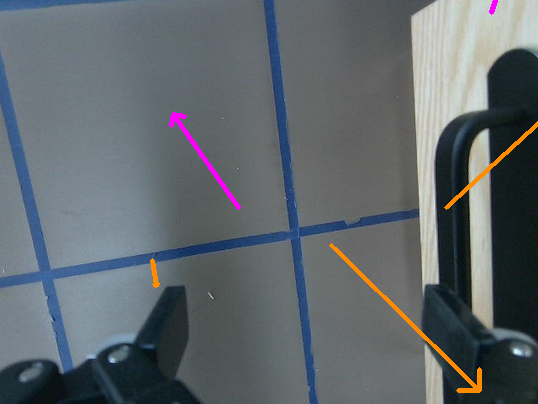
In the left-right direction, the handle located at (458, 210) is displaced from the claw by 3 inches right.
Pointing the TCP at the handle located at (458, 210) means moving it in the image up.
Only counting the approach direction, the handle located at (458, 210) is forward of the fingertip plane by 1 inch.
